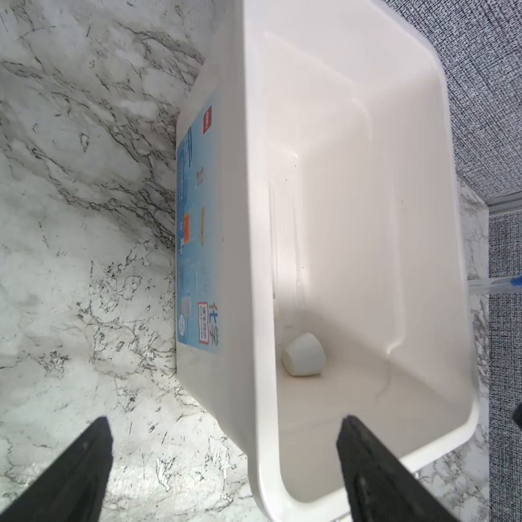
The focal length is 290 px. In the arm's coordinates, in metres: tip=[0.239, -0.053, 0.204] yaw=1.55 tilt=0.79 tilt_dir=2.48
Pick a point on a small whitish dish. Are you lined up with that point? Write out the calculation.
Small whitish dish: at (302, 355)
Going straight down, the gripper lands at: (107, 357)
Offset right in the picture ≈ 0.206 m
Offset up in the picture ≈ -0.009 m
Picture right, in the arm's axes = (cos(yaw), sin(yaw)) = (cos(1.55), sin(1.55)) = (0.021, 1.000)
Picture up, in the arm's axes = (-sin(yaw), cos(yaw)) = (-1.000, 0.021)
Move = offset right × picture right + offset up × picture up = 0.206 × (0.021, 1.000) + (-0.009) × (-1.000, 0.021) = (0.013, 0.206) m
New position = tip + move = (0.239, -0.053) + (0.013, 0.206) = (0.252, 0.153) m
Distance to move = √(0.013² + 0.206²) = 0.206 m
Lined up (within 0.02 m)? 0.206 ≥ 0.02, so no
